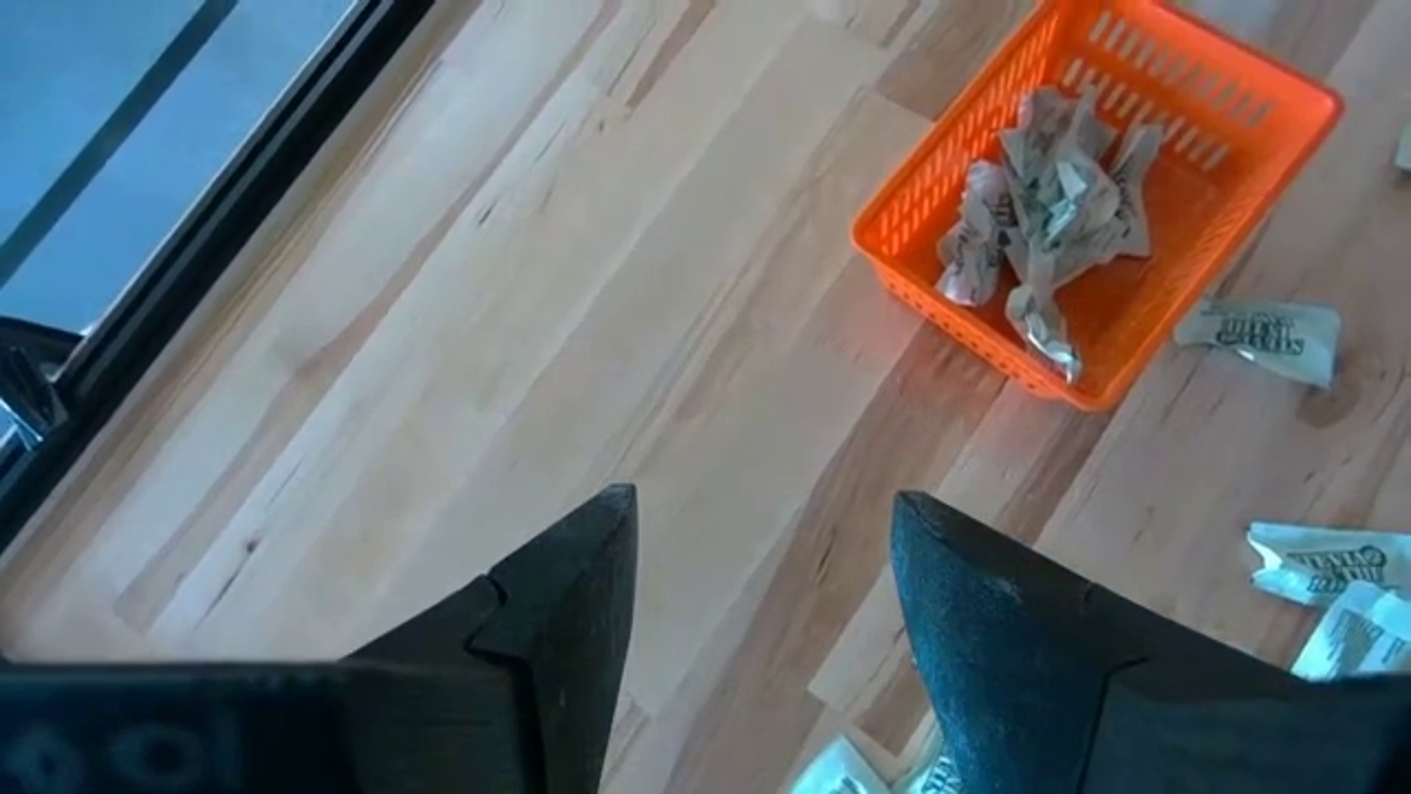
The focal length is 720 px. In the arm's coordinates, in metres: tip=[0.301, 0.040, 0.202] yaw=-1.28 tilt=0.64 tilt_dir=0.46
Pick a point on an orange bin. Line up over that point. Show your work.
Orange bin: pixel (1246, 113)
Spot straight below the gripper: (793, 580)
Offset right in the image ≈ 0.186 m
Offset up in the image ≈ 0.177 m
Image right, in the arm's axes = (cos(yaw), sin(yaw)) = (cos(-1.28), sin(-1.28)) = (0.287, -0.958)
Image up, in the arm's axes = (-sin(yaw), cos(yaw)) = (0.958, 0.287)
Move = offset right · image right + offset up · image up = 0.186 · (0.287, -0.958) + 0.177 · (0.958, 0.287) = (0.223, -0.127) m
Goal = tip + move = (0.301, 0.040) + (0.223, -0.127) = (0.524, -0.087) m
Distance to move = √(0.223² + (-0.127)²) = 0.257 m
Lined up before the move (within 0.02 m)? 0.257 ≥ 0.02, so no
